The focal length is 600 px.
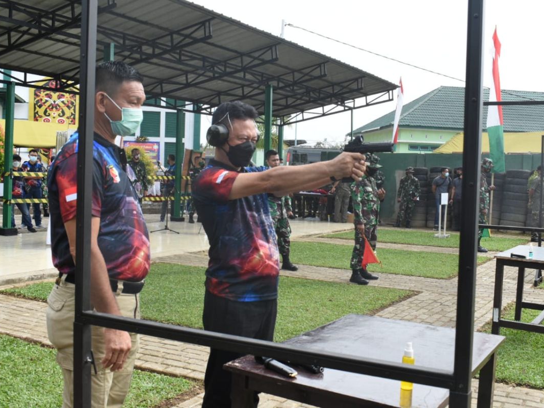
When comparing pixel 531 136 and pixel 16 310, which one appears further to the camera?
pixel 531 136

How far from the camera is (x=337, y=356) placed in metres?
1.58

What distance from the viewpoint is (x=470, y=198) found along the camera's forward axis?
4.69 ft

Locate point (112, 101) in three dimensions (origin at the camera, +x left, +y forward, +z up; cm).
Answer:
(63, 239, 41)

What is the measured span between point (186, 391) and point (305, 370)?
7.00 feet

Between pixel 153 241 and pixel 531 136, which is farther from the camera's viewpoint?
pixel 531 136

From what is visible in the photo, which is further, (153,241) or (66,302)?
(153,241)

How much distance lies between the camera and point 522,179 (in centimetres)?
1686

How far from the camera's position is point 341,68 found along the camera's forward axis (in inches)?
579

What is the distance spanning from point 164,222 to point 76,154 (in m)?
13.9

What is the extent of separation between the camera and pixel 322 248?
40.7 feet

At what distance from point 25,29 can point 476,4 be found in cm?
987

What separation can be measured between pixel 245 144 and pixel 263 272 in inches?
22.3

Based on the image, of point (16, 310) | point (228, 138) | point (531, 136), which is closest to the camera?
point (228, 138)

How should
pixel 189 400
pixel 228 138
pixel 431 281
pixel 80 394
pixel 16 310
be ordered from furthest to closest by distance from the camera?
1. pixel 431 281
2. pixel 16 310
3. pixel 189 400
4. pixel 228 138
5. pixel 80 394

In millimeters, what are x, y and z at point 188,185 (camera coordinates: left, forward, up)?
(2254, 16228, 505)

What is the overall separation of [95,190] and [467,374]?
1415mm

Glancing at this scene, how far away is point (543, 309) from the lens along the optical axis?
238 inches

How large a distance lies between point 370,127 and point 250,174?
6.97m

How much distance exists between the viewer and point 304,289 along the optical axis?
25.2 ft

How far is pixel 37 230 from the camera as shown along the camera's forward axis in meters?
13.3

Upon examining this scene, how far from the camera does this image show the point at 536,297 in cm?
776

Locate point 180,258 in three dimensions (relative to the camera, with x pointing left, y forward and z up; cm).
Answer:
(153, 1003, -92)
